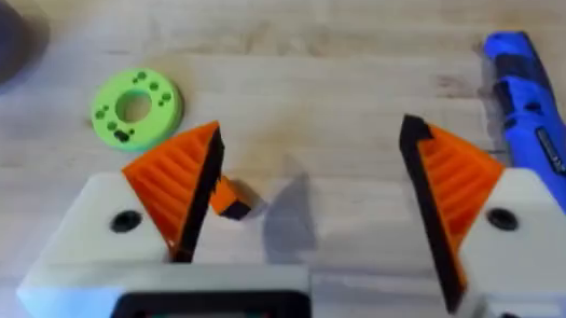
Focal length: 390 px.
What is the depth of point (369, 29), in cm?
45.3
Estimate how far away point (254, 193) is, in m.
0.396
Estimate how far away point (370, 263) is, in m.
0.374
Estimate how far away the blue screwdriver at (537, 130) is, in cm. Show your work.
Real size ≈ 5.8 cm
Endpoints: (504, 138), (564, 124)
Size in pixels = √((564 - 504)² + (138 - 124)²) = 62 px
Distance from the camera = focal length · real size / size in pixels = 390 · 5.8 / 62 = 36.5 cm
